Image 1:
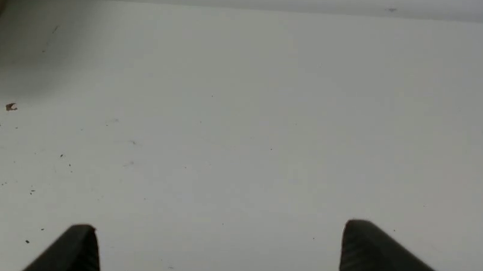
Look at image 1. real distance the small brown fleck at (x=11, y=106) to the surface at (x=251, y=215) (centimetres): 21.3
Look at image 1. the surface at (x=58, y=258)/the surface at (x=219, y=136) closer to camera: surface at (x=58, y=258)
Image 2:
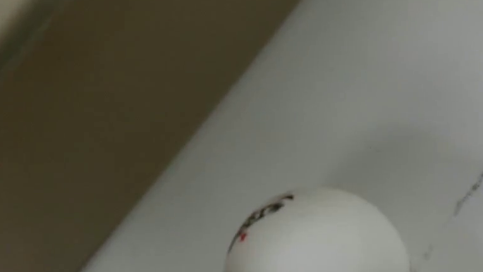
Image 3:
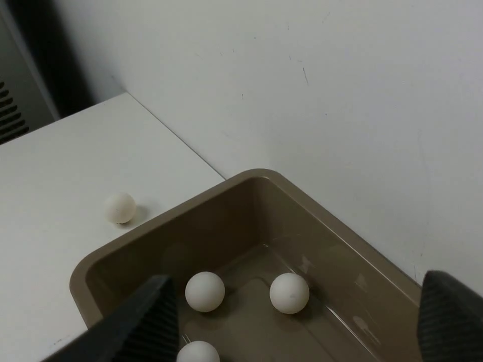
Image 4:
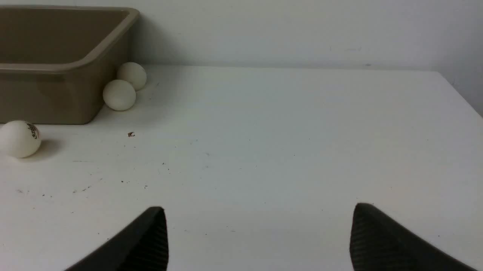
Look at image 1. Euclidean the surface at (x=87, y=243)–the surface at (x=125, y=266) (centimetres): 20.5
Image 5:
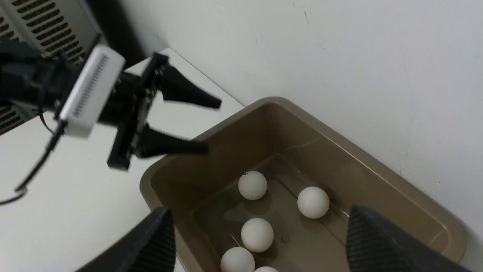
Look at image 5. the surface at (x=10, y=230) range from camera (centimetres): 51.9
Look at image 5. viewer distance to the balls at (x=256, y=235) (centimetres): 41.1
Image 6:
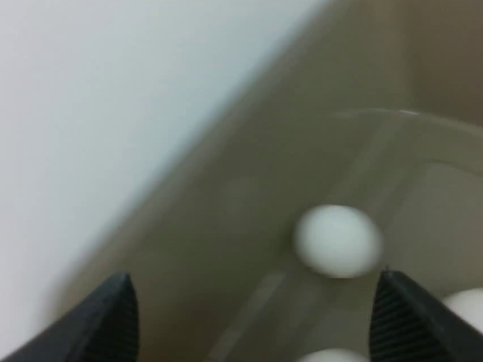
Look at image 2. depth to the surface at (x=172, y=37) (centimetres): 12.3
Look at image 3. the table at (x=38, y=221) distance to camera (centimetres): 62.2
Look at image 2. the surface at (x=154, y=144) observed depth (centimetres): 15.1
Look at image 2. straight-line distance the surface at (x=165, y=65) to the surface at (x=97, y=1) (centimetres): 3.3
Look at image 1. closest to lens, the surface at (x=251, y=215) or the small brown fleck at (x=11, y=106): surface at (x=251, y=215)
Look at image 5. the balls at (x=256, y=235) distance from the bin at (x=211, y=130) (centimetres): 14.8
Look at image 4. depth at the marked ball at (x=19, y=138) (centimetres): 36.8
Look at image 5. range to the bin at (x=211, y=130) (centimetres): 45.8
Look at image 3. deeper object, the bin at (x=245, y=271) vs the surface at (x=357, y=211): bin at (x=245, y=271)
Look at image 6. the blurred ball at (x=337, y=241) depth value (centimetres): 27.4
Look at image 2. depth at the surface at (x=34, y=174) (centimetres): 11.3
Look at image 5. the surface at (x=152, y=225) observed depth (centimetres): 10.0
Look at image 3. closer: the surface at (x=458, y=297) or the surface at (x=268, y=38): surface at (x=458, y=297)
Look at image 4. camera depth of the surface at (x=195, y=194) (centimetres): 34.2
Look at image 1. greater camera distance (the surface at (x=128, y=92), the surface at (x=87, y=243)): surface at (x=128, y=92)
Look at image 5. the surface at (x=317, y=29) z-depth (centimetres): 36.8
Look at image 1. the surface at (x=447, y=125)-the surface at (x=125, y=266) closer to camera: surface at (x=125, y=266)
